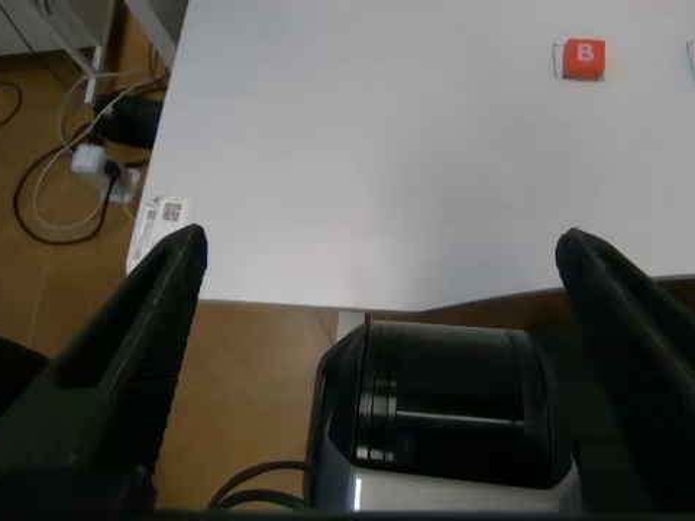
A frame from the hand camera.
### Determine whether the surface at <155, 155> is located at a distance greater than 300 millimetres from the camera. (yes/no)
Yes.

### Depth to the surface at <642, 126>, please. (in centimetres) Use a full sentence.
From the viewpoint of this photo, the surface at <642, 126> is 38.3 centimetres away.

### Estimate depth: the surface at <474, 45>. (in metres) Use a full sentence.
Looking through the camera, the surface at <474, 45> is about 0.425 metres away.

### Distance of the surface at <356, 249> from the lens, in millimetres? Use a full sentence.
The surface at <356, 249> appears at a camera distance of 375 millimetres.

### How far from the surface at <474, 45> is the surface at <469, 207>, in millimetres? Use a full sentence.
Measured point to point, the surface at <469, 207> and the surface at <474, 45> are 162 millimetres apart.

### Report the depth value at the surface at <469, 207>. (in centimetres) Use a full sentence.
The surface at <469, 207> appears at a camera distance of 37.7 centimetres.

